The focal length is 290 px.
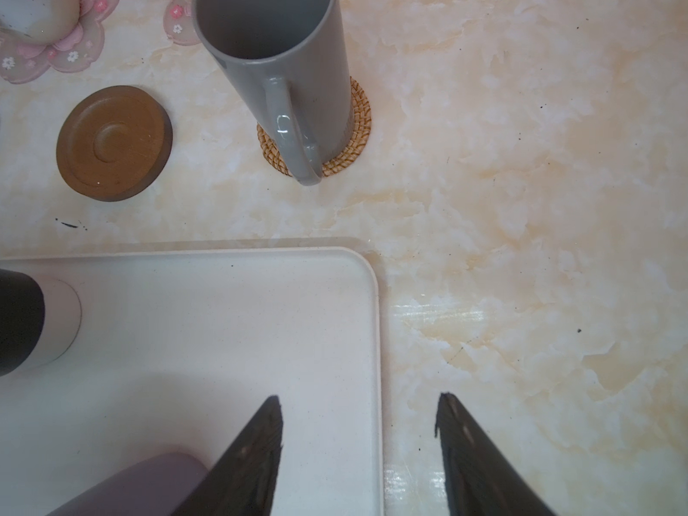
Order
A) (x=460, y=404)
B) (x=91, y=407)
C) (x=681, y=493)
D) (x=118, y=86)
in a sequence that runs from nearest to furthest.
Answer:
(x=460, y=404)
(x=681, y=493)
(x=91, y=407)
(x=118, y=86)

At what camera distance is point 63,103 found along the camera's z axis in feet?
1.023

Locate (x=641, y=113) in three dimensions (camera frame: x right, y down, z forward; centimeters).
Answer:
(25.7, -11.7, 23.1)

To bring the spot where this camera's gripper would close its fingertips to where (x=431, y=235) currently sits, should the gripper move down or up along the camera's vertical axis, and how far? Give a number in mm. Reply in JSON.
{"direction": "up", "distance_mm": 65}

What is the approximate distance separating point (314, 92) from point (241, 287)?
157mm

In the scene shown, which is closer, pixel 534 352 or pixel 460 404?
pixel 460 404

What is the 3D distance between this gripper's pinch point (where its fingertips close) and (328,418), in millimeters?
149

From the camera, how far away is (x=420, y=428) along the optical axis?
22.0 cm

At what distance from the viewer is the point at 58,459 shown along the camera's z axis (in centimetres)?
25.2

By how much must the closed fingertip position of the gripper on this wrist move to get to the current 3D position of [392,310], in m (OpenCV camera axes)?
(0.036, -0.007, 0.139)

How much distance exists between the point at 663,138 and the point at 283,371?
1.192 feet

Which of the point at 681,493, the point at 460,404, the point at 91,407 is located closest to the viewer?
the point at 460,404

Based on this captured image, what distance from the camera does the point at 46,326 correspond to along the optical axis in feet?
0.783

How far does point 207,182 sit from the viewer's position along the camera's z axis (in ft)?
0.904

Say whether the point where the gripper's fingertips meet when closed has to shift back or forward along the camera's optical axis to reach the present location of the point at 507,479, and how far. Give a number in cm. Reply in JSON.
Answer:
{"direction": "back", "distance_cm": 3.5}

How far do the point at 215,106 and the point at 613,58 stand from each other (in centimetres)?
37.3

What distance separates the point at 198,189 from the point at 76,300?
137 millimetres

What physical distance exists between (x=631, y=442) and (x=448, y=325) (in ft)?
0.471

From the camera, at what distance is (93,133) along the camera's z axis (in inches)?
11.42

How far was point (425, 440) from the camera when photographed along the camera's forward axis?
0.218 m

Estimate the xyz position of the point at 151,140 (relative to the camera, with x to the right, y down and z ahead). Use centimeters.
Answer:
(-18.1, -10.5, 28.0)

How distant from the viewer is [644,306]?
0.210m

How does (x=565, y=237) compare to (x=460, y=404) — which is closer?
(x=460, y=404)

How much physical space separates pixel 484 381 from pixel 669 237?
182 mm

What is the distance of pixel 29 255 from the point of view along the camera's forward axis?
11.34 inches

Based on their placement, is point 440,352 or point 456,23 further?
point 456,23

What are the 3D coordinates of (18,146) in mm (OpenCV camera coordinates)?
(-331, -107, 310)
